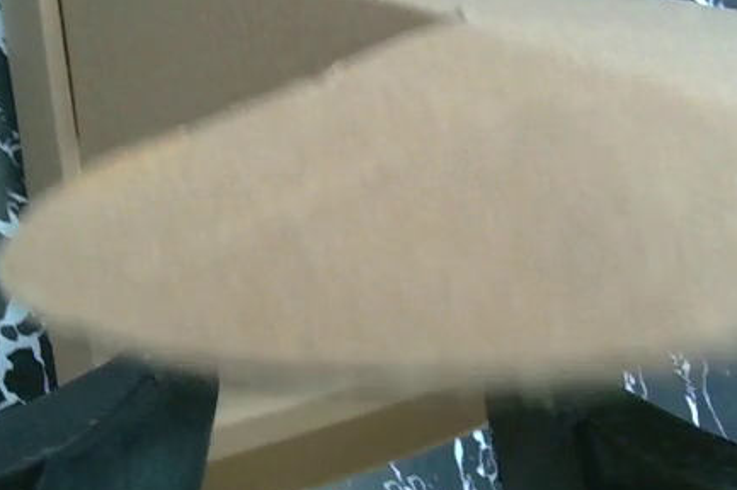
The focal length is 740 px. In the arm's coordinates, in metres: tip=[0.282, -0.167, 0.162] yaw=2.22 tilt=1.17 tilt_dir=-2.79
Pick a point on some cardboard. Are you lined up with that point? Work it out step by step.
Cardboard: at (135, 56)
Spot straight below the gripper: (119, 347)
Offset right in the image ≈ -0.040 m (measured parallel to the ground, though from here the point appears right of the landing spot)
Offset up in the image ≈ 0.057 m
Image right, in the arm's axes = (cos(yaw), sin(yaw)) = (cos(2.22), sin(2.22)) = (-0.605, 0.797)
Image up, in the arm's axes = (-sin(yaw), cos(yaw)) = (-0.797, -0.605)
Move = offset right × image right + offset up × image up = -0.040 × (-0.605, 0.797) + 0.057 × (-0.797, -0.605) = (-0.021, -0.066) m
Target = tip + move = (0.282, -0.167) + (-0.021, -0.066) = (0.261, -0.233) m
Length of the move = √((-0.021)² + (-0.066)²) = 0.069 m
Lined up (within 0.02 m)? 0.069 ≥ 0.02, so no
